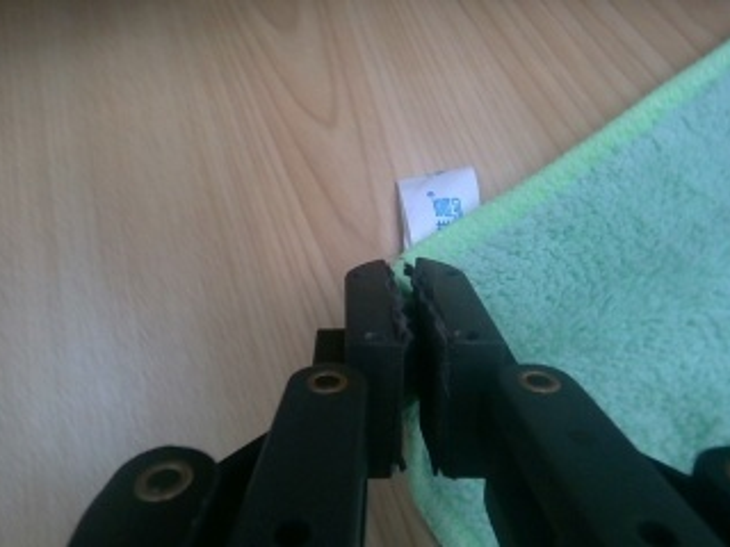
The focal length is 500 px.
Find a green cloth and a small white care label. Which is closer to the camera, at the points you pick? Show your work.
Green cloth: pixel (651, 263), depth ≈ 10.0 cm
Small white care label: pixel (436, 194), depth ≈ 13.1 cm
Compare the depths: 10.0 < 13.1
Closer: green cloth
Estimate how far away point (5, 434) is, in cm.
11.0
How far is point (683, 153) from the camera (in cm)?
11.6
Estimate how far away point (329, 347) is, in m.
0.084
